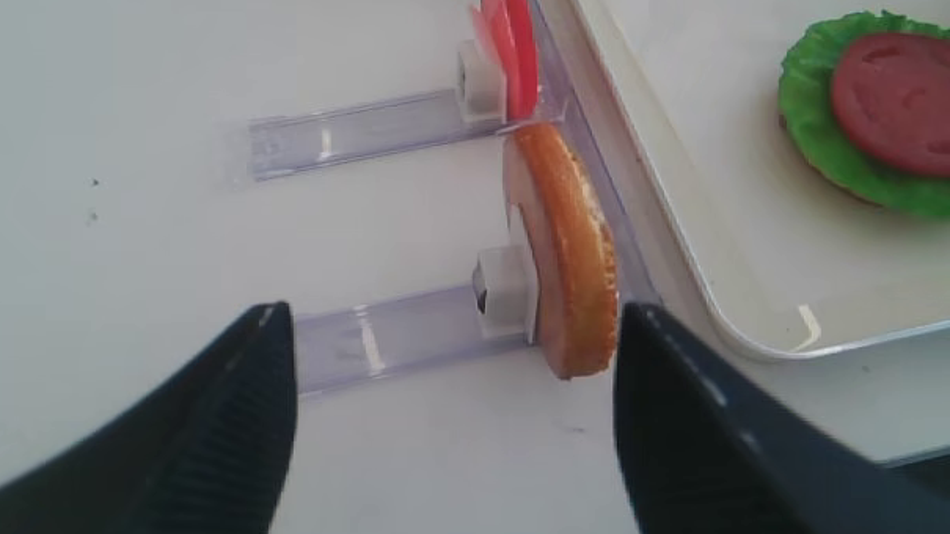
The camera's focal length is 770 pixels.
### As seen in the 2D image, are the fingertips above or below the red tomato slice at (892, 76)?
below

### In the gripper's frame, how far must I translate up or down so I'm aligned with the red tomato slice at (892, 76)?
down by 3.0 cm

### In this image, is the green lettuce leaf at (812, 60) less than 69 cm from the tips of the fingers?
yes

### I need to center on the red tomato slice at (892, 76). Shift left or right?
right

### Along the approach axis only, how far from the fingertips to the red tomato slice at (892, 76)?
roughly 25.5 cm

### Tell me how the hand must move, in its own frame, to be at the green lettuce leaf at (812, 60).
right by 18.3 cm, down by 2.7 cm, forward by 27.3 cm

